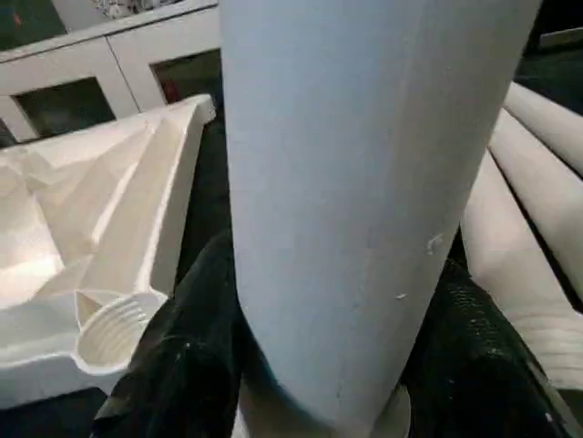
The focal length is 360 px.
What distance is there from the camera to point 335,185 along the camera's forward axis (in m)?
0.048

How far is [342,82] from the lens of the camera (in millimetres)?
42

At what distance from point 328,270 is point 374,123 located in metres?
0.023

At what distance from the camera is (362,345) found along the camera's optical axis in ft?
0.205

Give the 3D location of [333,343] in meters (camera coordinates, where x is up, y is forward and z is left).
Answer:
(-0.021, 0.061, -0.007)

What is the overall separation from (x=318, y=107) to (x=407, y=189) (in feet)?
0.054

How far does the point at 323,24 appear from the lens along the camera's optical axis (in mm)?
40

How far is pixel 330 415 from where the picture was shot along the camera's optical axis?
0.237 ft

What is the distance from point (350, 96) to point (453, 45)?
13 mm

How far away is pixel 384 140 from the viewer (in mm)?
45

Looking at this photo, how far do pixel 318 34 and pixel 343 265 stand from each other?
0.031m

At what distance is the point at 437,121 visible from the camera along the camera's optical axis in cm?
4.5

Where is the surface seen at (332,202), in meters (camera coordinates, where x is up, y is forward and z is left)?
(0.003, 0.049, -0.006)

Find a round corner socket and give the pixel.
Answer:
(110, 330)

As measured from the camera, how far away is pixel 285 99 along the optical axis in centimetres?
4.5
